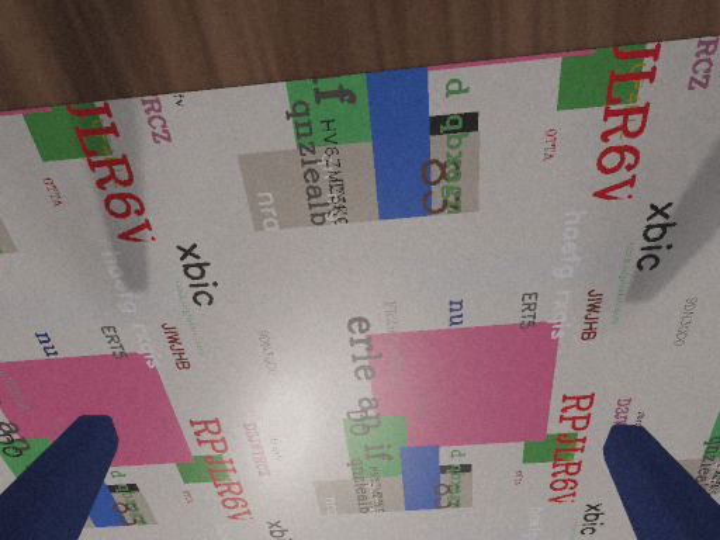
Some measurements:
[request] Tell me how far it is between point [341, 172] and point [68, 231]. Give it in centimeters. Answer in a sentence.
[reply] A string stretched from point [341, 172] to point [68, 231] would measure 5.8 cm.
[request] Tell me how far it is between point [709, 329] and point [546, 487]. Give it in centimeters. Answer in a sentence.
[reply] A string stretched from point [709, 329] to point [546, 487] would measure 6.3 cm.
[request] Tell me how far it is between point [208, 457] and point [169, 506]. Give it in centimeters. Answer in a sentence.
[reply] A string stretched from point [208, 457] to point [169, 506] would measure 2.7 cm.
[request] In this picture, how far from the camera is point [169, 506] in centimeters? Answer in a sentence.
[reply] The distance between the camera and point [169, 506] comes out to 15.1 cm.
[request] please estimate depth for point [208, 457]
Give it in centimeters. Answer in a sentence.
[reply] The distance between the lens and point [208, 457] is 13.9 cm.
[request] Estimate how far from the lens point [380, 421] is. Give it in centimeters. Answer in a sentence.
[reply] The range from the camera to point [380, 421] is 13.1 cm.
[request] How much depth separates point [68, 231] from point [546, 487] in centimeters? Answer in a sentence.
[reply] Behind point [68, 231], at a greater camera distance, sits point [546, 487], by 4.1 cm.
